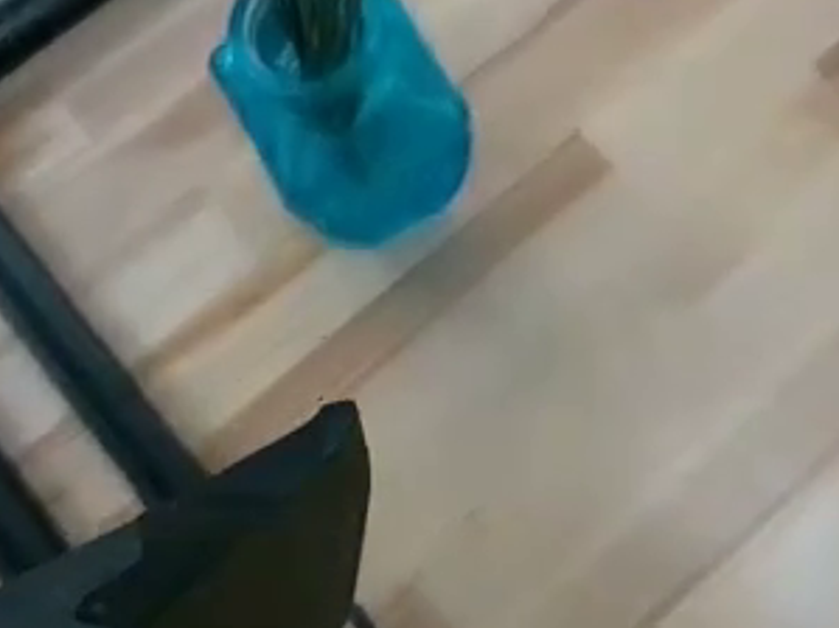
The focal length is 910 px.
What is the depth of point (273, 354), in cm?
35.8
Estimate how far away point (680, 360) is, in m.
0.356
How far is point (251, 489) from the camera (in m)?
0.082
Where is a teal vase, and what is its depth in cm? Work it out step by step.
Pixel: (357, 127)
Endpoints: (257, 145), (430, 51)
Apparent span = √((430 - 257)² + (145 - 51)²) = 197 px
Actual span ≈ 6.3 cm
Depth = focal length · actual span / apparent span = 910 · 6.3 / 197 = 29.1 cm
